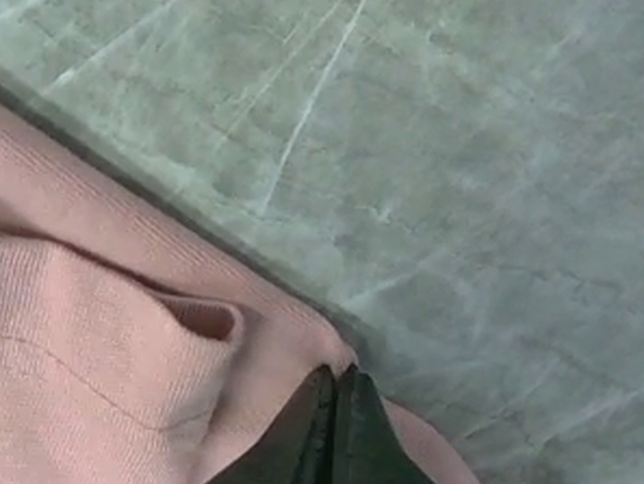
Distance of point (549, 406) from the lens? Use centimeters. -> The depth is 15 cm.
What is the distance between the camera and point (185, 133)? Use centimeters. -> 12 cm from the camera.
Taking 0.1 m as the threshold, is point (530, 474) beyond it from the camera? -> Yes.
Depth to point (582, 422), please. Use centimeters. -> I'd say 15 cm.
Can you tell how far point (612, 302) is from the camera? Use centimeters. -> Estimated at 14 cm.
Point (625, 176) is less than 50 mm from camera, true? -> No.
